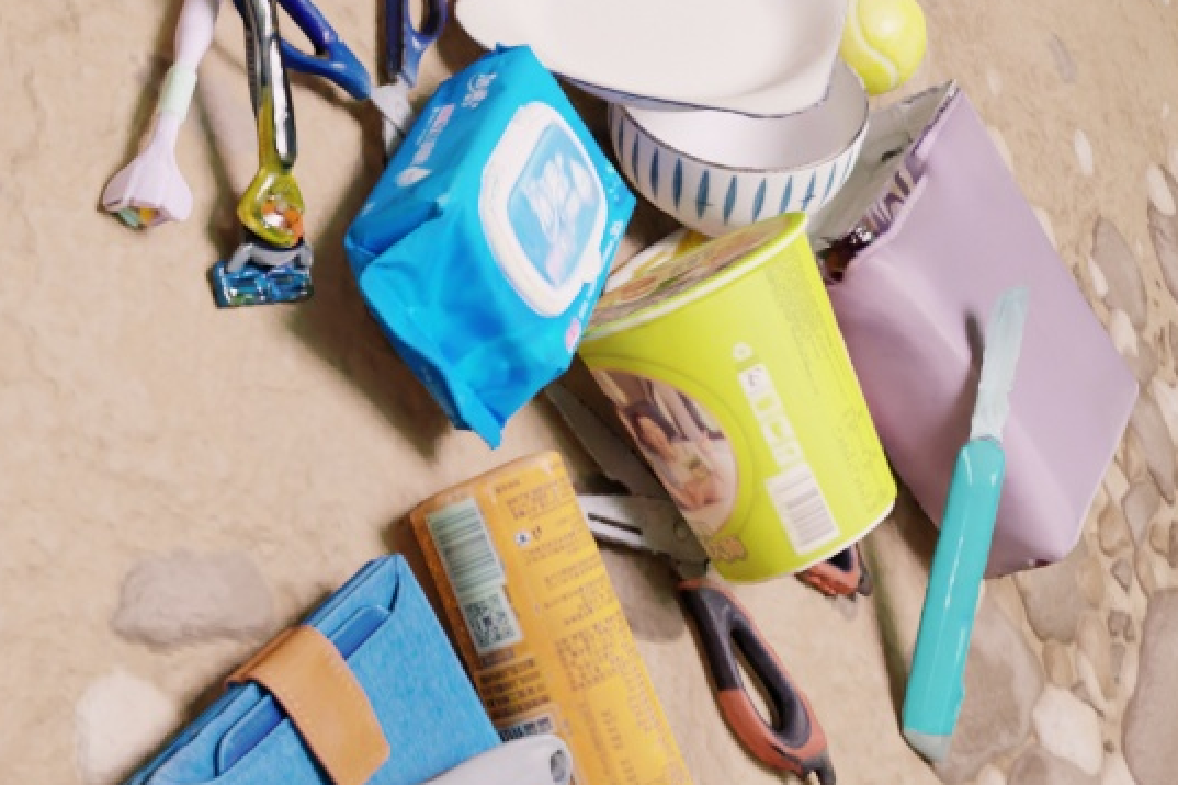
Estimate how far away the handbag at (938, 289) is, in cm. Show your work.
Edges: (856, 165), (1079, 540)
Real size across the view: about 21.2 cm
Apparent size = sqrt((1079 - 856)^2 + (540 - 165)^2) = 436 px
Focal length: about 2010 px
Distance = focal length * real size / apparent size = 2010 * 21.2 / 436 = 97.7 cm
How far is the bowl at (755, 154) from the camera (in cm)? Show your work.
Edges: (615, 164), (870, 111)
Real size across the view: about 11.7 cm
Apparent size = sqrt((870 - 615)^2 + (164 - 111)^2) = 260 px
Distance = focal length * real size / apparent size = 2010 * 11.7 / 260 = 90.5 cm
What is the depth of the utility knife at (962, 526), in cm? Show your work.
Edges: (1010, 288), (923, 759)
Real size across the view: about 21.7 cm
Apparent size = sqrt((1010 - 923)^2 + (759 - 288)^2) = 479 px
Distance = focal length * real size / apparent size = 2010 * 21.7 / 479 = 91.1 cm
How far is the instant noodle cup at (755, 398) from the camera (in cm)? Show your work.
Edges: (673, 238), (791, 575)
Real size across the view: about 14.4 cm
Apparent size = sqrt((791 - 673)^2 + (575 - 238)^2) = 357 px
Distance = focal length * real size / apparent size = 2010 * 14.4 / 357 = 81.1 cm
